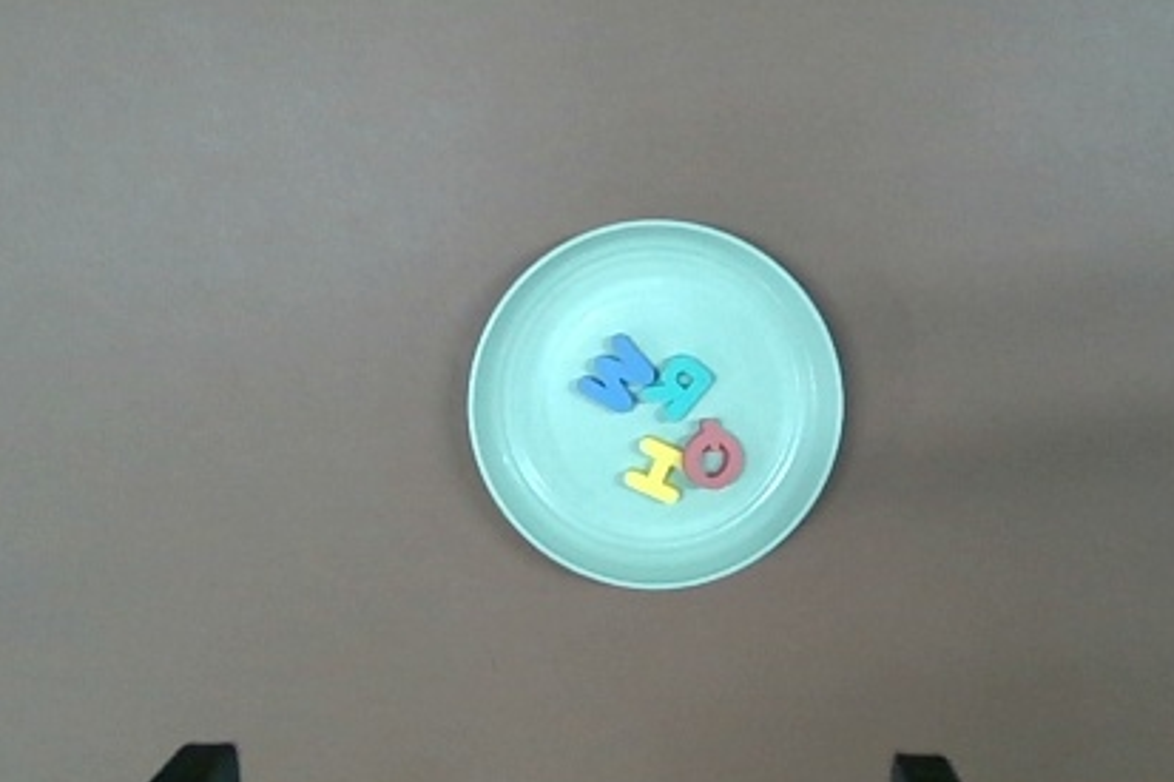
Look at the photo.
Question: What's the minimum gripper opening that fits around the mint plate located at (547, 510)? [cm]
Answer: 20.1 cm.

